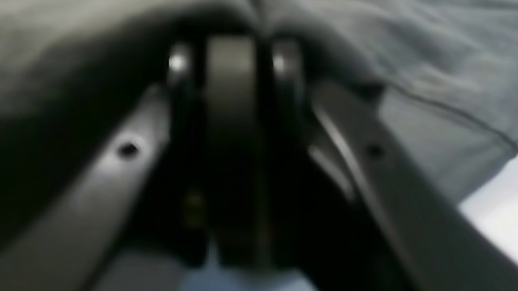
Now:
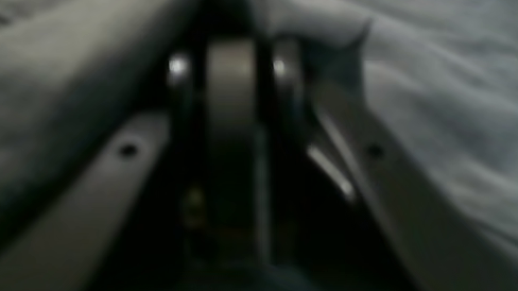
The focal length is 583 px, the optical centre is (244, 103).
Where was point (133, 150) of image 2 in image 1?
on the gripper
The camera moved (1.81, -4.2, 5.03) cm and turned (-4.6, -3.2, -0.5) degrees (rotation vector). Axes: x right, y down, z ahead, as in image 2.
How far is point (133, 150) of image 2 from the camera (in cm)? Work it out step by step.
Same point in image 1: it moves with the camera, so can't triangulate
Depth by eye ≈ 8.7 cm
